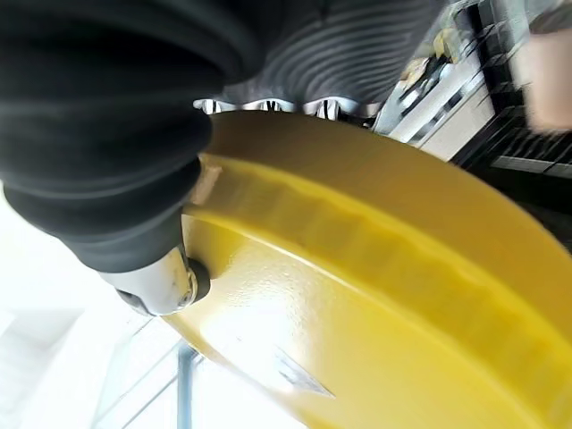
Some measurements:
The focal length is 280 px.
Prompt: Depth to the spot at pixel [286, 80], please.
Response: About 5.4 inches.

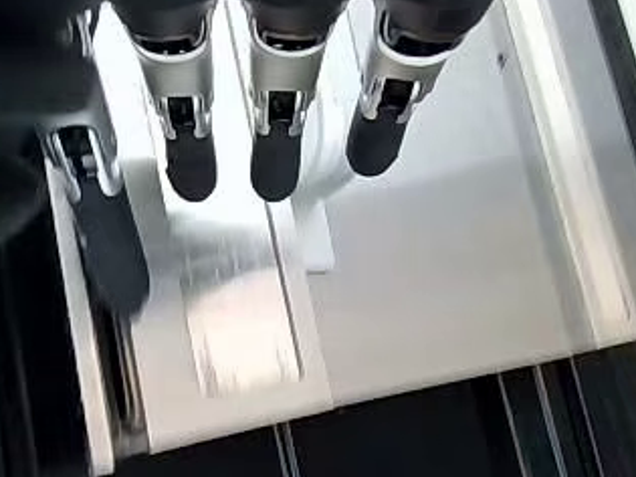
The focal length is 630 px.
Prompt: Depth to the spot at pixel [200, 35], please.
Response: About 4.7 inches.

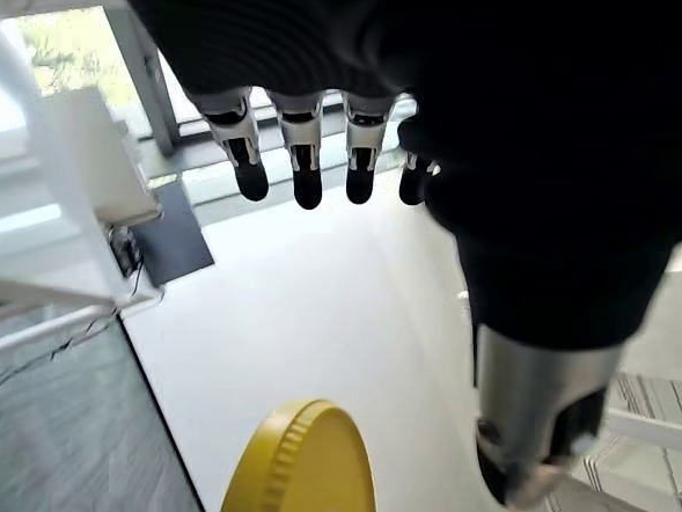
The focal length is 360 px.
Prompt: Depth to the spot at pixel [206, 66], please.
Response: About 3.7 inches.

